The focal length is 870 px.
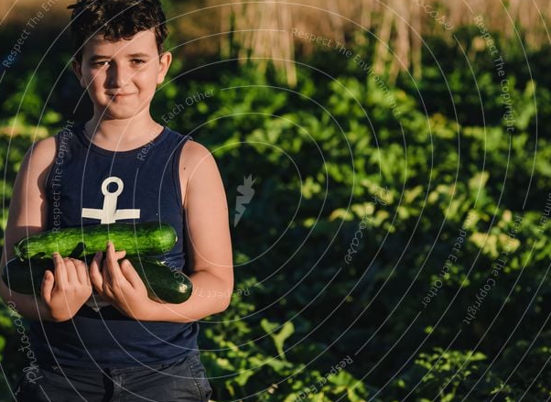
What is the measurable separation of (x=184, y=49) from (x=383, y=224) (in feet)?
40.7

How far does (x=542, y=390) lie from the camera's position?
17.5 ft

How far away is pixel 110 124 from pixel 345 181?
5954 millimetres

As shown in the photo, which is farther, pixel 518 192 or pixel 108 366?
pixel 518 192

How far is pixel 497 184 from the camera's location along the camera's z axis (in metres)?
8.88

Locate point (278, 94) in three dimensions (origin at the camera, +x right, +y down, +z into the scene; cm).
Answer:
(4, -144, 1177)

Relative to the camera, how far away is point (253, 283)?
19.9 feet

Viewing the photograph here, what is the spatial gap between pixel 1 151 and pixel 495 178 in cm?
593

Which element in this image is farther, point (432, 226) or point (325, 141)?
point (325, 141)

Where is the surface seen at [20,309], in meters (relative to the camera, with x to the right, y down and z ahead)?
(-0.89, 0.38, 3.00)

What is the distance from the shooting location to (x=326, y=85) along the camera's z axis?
13107 mm

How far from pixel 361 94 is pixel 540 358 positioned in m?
6.91

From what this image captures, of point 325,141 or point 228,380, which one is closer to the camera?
point 228,380

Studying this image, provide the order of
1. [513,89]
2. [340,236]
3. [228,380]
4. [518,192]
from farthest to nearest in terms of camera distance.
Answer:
[513,89]
[518,192]
[340,236]
[228,380]

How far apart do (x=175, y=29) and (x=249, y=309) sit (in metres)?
13.7

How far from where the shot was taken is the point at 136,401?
10.0ft

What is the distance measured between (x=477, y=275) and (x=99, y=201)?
4.28 metres

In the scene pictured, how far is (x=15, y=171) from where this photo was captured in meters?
10.4

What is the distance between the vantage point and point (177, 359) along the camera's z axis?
10.2 ft

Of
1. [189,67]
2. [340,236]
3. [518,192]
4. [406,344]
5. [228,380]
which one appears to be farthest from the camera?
[189,67]

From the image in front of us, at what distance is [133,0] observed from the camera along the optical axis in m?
2.93

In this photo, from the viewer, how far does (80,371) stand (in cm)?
303

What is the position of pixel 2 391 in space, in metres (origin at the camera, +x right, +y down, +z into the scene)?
(-1.79, 1.25, 5.58)
